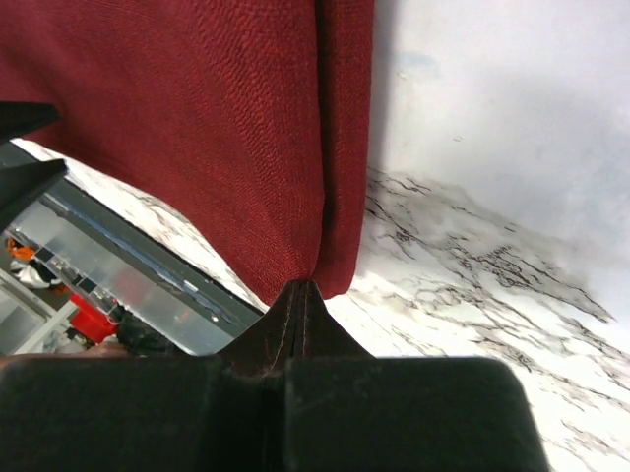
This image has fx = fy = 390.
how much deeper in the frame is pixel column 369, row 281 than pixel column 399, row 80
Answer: 8.4 centimeters
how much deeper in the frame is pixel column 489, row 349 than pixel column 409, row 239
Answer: 2.7 centimeters
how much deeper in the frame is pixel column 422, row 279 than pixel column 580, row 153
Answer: 6.9 centimeters
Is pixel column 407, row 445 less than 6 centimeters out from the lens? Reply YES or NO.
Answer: YES
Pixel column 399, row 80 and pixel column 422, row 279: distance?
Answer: 8.4 centimeters
